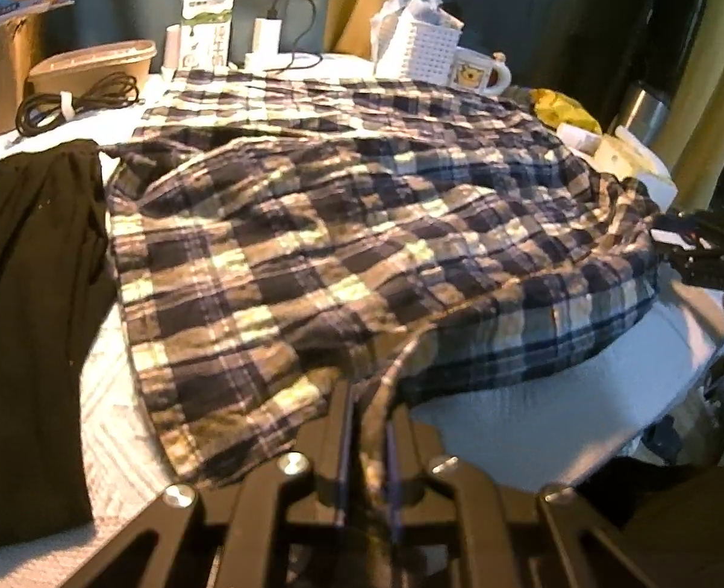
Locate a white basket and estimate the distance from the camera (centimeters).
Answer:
(422,49), 44.1 centimeters

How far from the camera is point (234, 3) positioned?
37.8cm

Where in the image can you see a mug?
[479,71]

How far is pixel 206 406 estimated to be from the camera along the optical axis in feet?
0.394

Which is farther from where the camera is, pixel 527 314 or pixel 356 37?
pixel 356 37

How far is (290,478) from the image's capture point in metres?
0.072

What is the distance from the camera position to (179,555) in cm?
4.8

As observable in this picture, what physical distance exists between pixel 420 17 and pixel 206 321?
0.492 m

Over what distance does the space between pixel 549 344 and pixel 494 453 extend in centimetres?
6.1

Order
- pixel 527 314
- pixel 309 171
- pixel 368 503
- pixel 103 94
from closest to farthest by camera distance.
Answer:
pixel 368 503 → pixel 527 314 → pixel 309 171 → pixel 103 94

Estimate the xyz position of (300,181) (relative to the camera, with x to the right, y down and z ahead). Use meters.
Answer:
(-0.036, -0.066, 0.208)

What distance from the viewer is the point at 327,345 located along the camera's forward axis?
0.151 metres

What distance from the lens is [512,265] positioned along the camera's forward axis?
0.217 m

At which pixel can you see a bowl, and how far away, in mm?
[91,67], 268 mm

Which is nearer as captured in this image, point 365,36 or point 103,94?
point 103,94

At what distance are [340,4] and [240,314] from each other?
0.540 metres

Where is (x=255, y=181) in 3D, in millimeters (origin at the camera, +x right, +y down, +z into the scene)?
(-61, -65, 199)

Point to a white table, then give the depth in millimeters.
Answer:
(536,413), 148 millimeters

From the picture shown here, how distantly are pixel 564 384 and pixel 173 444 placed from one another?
0.573ft

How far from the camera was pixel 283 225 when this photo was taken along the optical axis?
0.636ft

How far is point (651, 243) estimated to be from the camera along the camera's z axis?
197mm
